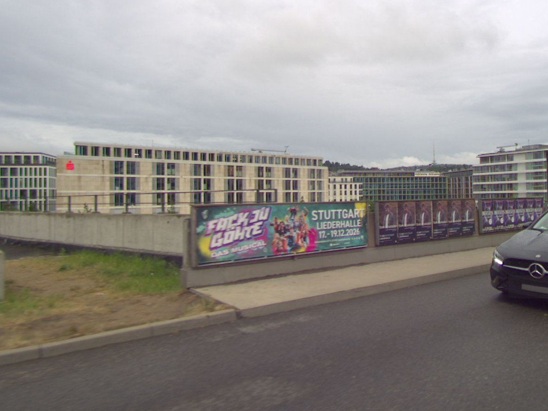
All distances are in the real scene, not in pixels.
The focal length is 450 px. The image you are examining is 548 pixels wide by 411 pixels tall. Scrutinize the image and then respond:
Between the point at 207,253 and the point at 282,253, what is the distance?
4.77ft

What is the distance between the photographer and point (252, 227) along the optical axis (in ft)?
24.0

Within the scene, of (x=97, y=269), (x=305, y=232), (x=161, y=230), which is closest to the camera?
(x=305, y=232)

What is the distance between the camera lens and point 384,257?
9.15m

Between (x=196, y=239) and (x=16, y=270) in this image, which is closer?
(x=196, y=239)

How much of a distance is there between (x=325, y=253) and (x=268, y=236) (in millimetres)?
1331

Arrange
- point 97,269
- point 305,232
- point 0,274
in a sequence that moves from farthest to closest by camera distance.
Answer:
point 97,269 > point 0,274 > point 305,232

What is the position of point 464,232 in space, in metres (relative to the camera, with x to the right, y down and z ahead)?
(4.72, 0.64, 10.87)

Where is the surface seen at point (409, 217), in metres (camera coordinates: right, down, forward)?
(2.92, 0.26, 9.54)

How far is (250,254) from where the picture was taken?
23.6 ft

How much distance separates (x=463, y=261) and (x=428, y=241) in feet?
4.66

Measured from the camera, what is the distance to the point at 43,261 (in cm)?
1017

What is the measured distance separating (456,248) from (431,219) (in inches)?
48.6

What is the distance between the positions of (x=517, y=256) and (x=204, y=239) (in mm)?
4464

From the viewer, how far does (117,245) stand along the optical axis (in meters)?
11.2

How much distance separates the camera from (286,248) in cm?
765

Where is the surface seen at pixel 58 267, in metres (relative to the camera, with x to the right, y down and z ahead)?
(-4.27, 1.19, 9.54)

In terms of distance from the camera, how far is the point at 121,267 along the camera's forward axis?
30.6 ft

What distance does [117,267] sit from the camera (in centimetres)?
933

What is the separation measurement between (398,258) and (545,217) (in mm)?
2835

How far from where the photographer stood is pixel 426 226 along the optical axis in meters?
9.83

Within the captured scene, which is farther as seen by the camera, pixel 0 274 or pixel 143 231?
pixel 143 231

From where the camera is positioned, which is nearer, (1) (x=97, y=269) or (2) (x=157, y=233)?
(1) (x=97, y=269)
